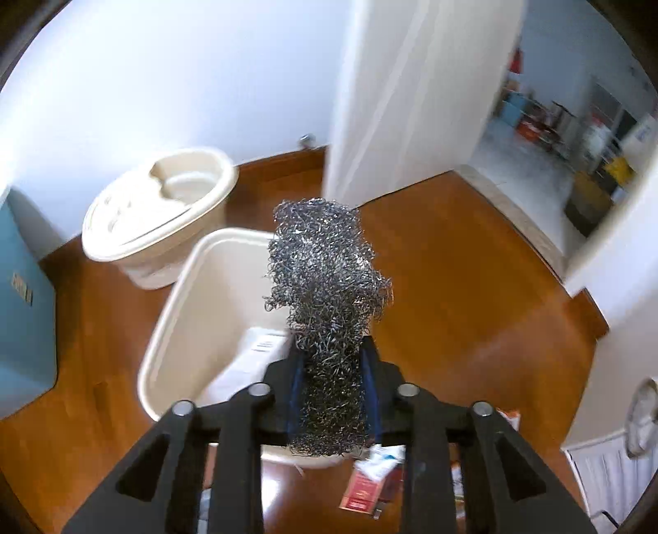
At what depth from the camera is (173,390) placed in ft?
0.701

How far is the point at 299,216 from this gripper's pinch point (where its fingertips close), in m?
0.068

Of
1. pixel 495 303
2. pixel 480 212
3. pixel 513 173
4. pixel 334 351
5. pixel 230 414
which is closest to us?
pixel 230 414

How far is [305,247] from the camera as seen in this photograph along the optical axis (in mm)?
127

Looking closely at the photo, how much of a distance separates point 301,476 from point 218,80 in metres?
0.850

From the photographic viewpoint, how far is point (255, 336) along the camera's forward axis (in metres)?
0.400

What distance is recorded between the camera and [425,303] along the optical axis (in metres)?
0.589

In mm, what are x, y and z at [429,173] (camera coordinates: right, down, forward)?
(399, -393, 882)

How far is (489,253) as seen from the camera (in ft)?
2.413

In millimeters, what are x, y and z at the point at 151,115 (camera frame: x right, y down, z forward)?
(-411, -371, 396)

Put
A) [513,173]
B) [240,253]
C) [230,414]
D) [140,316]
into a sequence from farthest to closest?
[513,173]
[140,316]
[240,253]
[230,414]

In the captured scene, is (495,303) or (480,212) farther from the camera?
(480,212)

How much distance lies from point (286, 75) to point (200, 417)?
0.734 meters

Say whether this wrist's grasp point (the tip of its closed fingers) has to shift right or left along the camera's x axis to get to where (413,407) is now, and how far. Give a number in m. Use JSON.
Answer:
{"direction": "right", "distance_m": 0.027}

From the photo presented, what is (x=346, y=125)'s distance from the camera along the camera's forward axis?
0.467 m

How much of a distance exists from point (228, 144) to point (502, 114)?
411.5 cm

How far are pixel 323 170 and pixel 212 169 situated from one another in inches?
17.15

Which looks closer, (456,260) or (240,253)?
(240,253)

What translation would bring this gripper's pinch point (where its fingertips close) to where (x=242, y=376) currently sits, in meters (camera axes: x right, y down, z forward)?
(-0.127, 0.118, 0.216)

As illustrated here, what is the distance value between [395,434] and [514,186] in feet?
5.019

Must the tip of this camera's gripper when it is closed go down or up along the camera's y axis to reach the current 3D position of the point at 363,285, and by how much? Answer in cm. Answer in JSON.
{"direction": "up", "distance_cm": 3.0}

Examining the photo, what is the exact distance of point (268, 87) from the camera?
20.58 inches

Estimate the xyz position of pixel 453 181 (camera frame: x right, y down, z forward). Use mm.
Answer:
(564, -416, 980)

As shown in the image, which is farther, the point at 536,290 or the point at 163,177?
the point at 536,290

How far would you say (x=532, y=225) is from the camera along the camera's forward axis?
864 millimetres

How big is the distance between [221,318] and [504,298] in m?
0.751

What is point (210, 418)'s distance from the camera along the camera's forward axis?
2.61 inches
